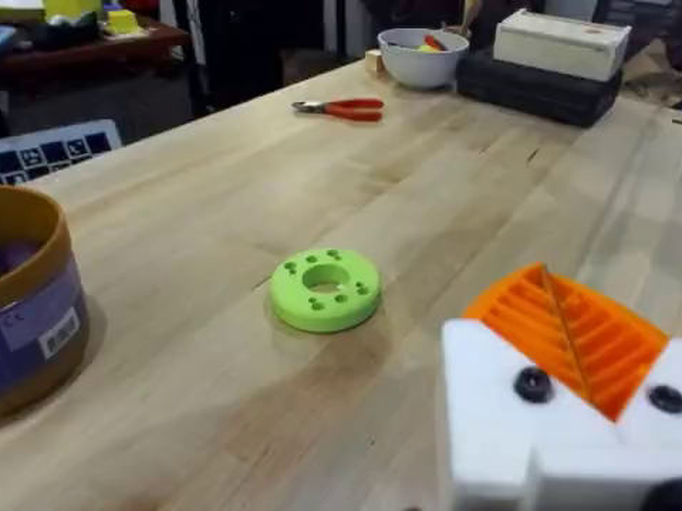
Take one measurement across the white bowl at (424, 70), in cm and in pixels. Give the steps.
Real size ≈ 12.2 cm
Edge pixels: (384, 58), (459, 58)
Size in pixels = 459 - 384 = 75 px
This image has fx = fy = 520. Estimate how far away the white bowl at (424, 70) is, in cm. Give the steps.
Depth = focal length × real size / size in pixels = 520 × 12.2 / 75 = 84.6 cm
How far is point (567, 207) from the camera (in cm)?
58.3
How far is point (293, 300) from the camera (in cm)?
39.7
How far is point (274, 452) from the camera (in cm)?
31.5
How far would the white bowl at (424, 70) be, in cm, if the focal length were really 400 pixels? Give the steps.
Depth = focal length × real size / size in pixels = 400 × 12.2 / 75 = 65.1 cm
